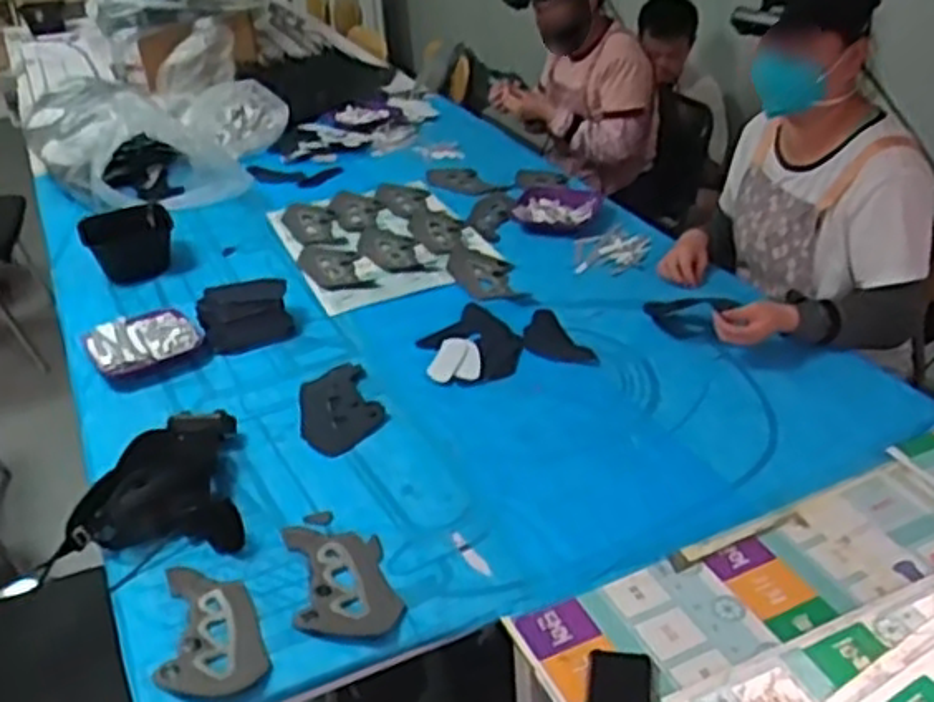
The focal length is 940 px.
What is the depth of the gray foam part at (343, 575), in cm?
119.7
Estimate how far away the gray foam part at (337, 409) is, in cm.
151.8
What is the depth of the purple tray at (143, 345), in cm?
168.3
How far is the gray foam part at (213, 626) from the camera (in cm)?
113.8
